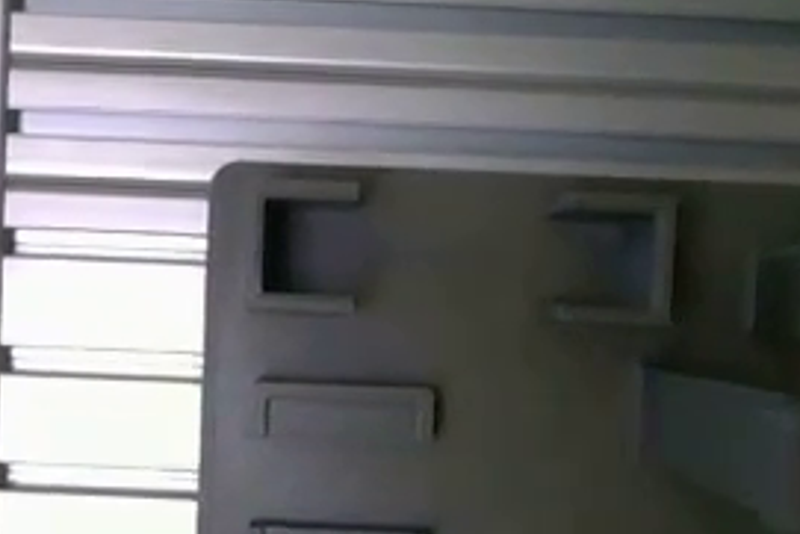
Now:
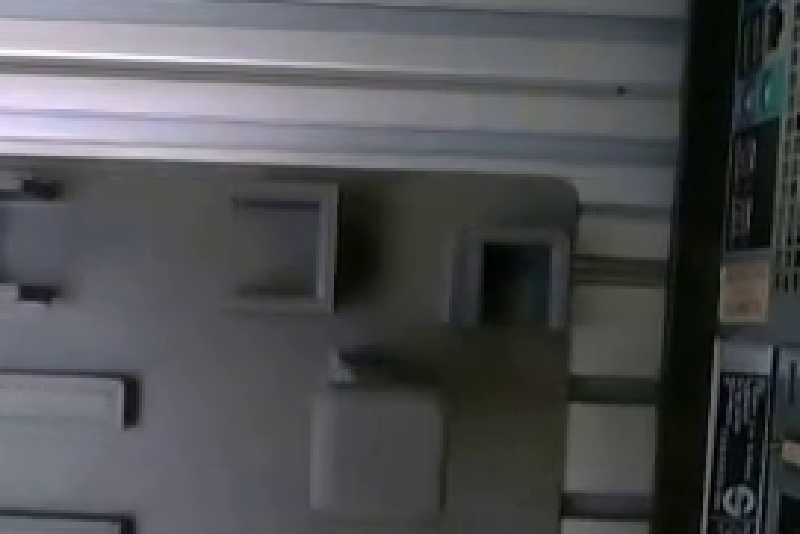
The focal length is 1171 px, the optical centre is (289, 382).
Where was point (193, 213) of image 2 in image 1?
[497, 224]
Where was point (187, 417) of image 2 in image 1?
[487, 428]
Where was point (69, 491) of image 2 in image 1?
[367, 503]
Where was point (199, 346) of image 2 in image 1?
[501, 357]
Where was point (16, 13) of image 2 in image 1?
[314, 21]
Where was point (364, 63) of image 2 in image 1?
[665, 74]
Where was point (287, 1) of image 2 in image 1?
[589, 11]
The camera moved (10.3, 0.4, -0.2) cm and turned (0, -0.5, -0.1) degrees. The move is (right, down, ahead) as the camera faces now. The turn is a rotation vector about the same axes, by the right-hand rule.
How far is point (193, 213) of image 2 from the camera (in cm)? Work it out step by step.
Same point in image 1: (497, 224)
Lens distortion: small
Corrected for the turn = (497, 224) rotated by (0, 0.5, 0.1) degrees = (508, 224)
Shift in x = 508 - 193 = 315 px
Pixels from centre = 508 - 289 = 219 px
Depth = (focal length × move right - pixels from centre × move ahead) / shift = (1171 × 10.3 - 219 × (-0.2)) / 315 = (12061.3 - (-43.8)) / 315 = 12105.1 / 315 = 38.4 cm
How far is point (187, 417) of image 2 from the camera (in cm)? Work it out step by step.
Same point in image 1: (487, 428)
Lens distortion: small
Corrected for the turn = (487, 428) rotated by (0, 0.5, 0.1) degrees = (497, 428)
Shift in x = 497 - 187 = 310 px
Pixels from centre = 497 - 289 = 208 px
Depth = (focal length × move right - pixels from centre × move ahead) / shift = (1171 × 10.3 - 208 × (-0.2)) / 310 = (12061.3 - (-41.6)) / 310 = 12102.9 / 310 = 39.0 cm
